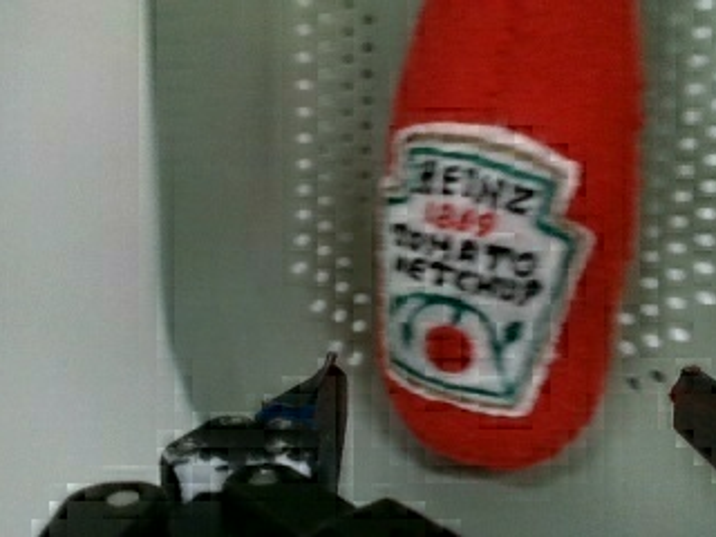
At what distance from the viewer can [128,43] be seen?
0.22 metres

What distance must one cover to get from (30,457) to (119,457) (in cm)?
2.6

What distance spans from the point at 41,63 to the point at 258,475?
17.4 centimetres

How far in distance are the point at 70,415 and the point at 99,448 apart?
0.53 inches

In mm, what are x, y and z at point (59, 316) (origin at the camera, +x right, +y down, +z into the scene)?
(-92, 15, 215)

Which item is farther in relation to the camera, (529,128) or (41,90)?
(41,90)

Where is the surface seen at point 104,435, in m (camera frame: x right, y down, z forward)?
(-0.077, 0.050, 0.212)

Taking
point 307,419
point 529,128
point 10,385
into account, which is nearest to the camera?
point 307,419

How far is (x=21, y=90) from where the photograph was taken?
8.67 inches

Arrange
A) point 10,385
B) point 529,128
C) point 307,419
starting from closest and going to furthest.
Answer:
point 307,419 → point 529,128 → point 10,385

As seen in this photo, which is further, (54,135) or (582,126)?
(54,135)

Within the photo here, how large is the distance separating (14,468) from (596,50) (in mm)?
198

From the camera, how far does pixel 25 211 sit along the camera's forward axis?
217mm

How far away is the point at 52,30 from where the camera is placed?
0.22 meters

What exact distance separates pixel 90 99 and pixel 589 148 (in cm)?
15.3

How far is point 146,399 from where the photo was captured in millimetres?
215

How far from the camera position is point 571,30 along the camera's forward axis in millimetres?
159

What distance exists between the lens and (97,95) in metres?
0.22

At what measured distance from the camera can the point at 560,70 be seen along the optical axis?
0.16 m

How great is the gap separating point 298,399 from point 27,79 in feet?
0.49

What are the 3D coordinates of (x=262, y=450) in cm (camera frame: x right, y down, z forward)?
(-1.6, 3.1, 11.7)

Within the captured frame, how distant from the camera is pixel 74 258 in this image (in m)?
0.22

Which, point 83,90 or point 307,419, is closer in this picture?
point 307,419
